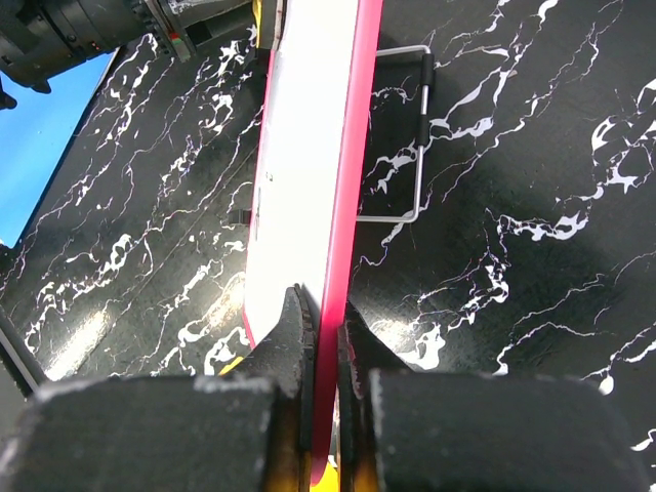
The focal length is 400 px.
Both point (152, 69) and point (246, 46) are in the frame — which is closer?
point (246, 46)

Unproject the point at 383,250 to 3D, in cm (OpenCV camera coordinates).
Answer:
(4.6, 0.0, 35.5)

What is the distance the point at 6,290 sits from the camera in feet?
1.654

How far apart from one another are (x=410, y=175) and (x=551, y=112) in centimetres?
12.1

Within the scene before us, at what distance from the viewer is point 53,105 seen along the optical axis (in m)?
0.488

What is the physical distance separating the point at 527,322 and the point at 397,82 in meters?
0.233

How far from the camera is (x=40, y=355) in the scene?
0.481 m

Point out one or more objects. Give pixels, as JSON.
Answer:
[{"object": "whiteboard", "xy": [309, 123]}, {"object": "wire stand", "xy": [424, 100]}]

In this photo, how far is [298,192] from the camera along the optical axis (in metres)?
0.166

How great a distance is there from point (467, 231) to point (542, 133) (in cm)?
9.7

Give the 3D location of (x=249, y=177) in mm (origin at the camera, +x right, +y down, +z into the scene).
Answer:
(-83, -73, 402)

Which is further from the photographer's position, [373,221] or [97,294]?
[97,294]

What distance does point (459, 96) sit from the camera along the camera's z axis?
1.121 feet

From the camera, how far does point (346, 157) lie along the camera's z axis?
4.40 inches

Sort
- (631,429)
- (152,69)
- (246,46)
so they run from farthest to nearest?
(152,69) → (246,46) → (631,429)

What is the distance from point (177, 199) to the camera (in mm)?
428

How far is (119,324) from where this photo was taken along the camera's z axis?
1.459 ft

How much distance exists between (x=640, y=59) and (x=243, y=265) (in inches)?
14.64
